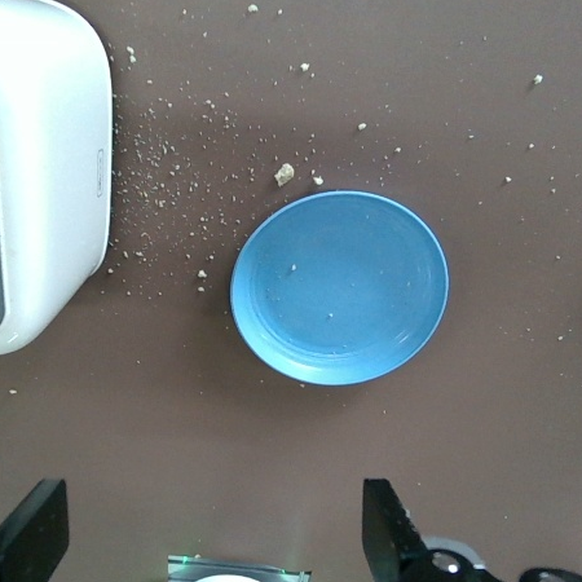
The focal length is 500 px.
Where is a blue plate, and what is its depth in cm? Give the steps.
Location: (340, 285)
Opposite edges: (243, 336), (436, 239)
Size in pixels = sqrt((436 - 243)^2 + (336 - 239)^2) = 216 px
True size: about 19.5 cm
Depth = focal length * true size / size in pixels = 500 * 19.5 / 216 = 45.1 cm
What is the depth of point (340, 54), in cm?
39.0
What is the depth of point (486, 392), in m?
0.532
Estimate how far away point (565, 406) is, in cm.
53.8
